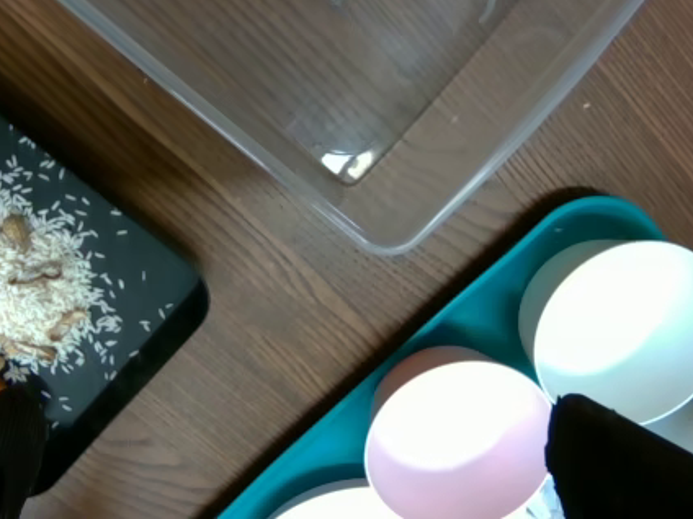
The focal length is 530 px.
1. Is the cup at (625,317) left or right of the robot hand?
Right.
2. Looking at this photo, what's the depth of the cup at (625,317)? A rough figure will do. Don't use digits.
Thirty-five centimetres.
